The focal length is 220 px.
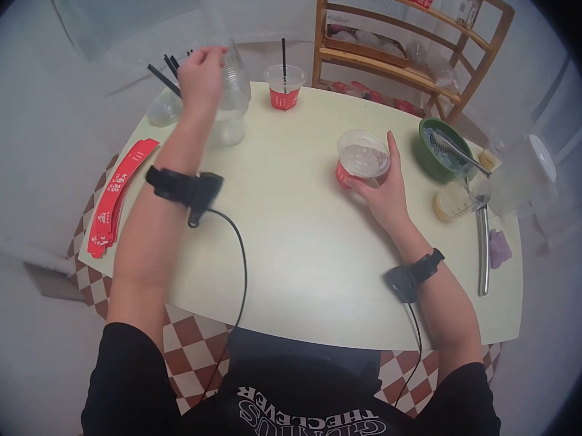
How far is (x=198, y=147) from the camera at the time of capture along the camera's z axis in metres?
0.269

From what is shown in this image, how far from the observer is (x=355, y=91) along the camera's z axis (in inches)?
35.76

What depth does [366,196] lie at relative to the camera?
36.9 cm

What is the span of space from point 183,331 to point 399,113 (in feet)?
4.017

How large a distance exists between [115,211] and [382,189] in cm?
52.4

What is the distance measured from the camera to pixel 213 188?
280 mm

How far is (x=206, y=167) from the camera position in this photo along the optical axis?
1.411ft

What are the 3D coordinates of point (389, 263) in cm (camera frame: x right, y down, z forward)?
(18.1, 8.0, 37.4)

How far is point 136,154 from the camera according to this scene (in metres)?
0.426

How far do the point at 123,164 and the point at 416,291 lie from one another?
67.0cm

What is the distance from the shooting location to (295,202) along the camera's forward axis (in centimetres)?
40.4

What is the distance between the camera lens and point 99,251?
1.140 feet

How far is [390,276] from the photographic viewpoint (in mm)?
358

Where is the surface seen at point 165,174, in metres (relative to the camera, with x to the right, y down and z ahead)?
(-0.156, -0.056, 0.245)

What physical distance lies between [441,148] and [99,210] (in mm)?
796

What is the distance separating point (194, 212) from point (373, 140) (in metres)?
0.316

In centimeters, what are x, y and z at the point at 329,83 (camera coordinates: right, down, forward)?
(20.7, -68.2, 98.2)

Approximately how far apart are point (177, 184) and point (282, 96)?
0.342 m
